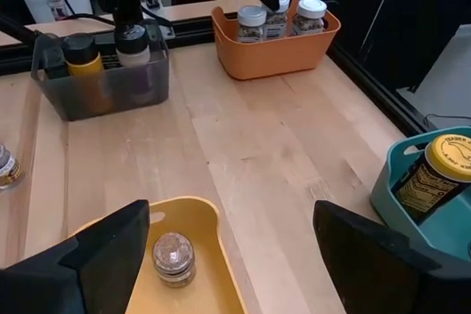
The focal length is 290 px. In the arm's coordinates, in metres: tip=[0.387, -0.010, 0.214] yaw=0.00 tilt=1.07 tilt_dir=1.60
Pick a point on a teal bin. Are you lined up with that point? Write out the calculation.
Teal bin: at (457, 223)
Going straight down, the gripper lands: below the image
Gap right in the image: about 0.274 m
Gap up in the image: about 0.108 m
Image right, in the arm's axes = (cos(yaw), sin(yaw)) = (cos(0.00), sin(0.00)) = (1.000, 0.000)
Image up, in the arm's axes = (-sin(yaw), cos(yaw)) = (0.000, 1.000)
Move = gap right * image right + gap up * image up = 0.274 * (1.000, 0.000) + 0.108 * (0.000, 1.000) = (0.274, 0.108) m
New position = tip + move = (0.387, -0.010) + (0.274, 0.108) = (0.661, 0.098) m
Length of the move = sqrt(0.274^2 + 0.108^2) = 0.295 m
Lined up (within 0.02 m)? 0.295 >= 0.02, so no
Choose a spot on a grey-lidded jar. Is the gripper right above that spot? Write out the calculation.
Grey-lidded jar: at (251, 14)
Going straight down, the gripper lands: below the image
Gap right in the image: about 0.056 m
Gap up in the image: about 0.405 m
Image right, in the arm's axes = (cos(yaw), sin(yaw)) = (cos(0.00), sin(0.00)) = (1.000, 0.000)
Image up, in the arm's axes = (-sin(yaw), cos(yaw)) = (0.000, 1.000)
Move = gap right * image right + gap up * image up = 0.056 * (1.000, 0.000) + 0.405 * (0.000, 1.000) = (0.056, 0.405) m
New position = tip + move = (0.387, -0.010) + (0.056, 0.405) = (0.443, 0.395) m
Length of the move = sqrt(0.056^2 + 0.405^2) = 0.409 m
Lined up (within 0.02 m)? 0.409 >= 0.02, so no
